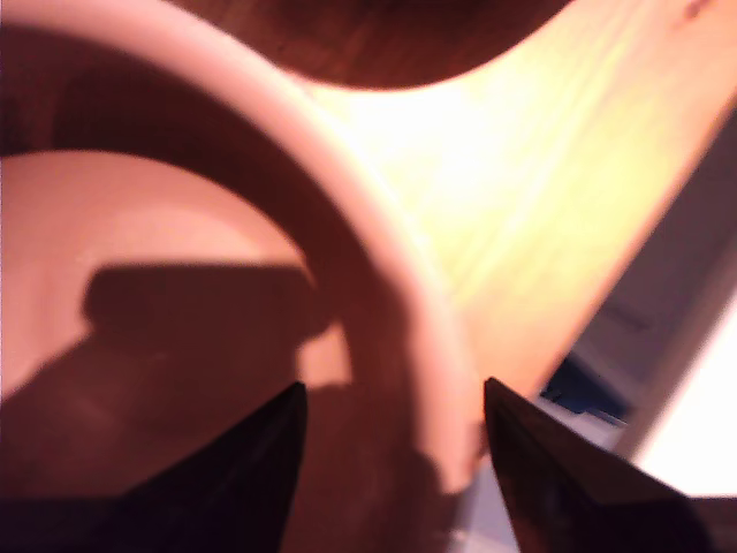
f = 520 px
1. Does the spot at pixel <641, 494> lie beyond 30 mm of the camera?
Yes.
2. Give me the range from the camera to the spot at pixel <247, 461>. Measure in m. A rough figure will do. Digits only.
0.09
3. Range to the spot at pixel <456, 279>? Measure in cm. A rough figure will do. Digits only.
20
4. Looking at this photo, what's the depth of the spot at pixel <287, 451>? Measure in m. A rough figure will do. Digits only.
0.11
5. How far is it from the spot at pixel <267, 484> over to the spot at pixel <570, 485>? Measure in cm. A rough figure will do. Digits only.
6
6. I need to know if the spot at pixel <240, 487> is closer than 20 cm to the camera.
Yes.
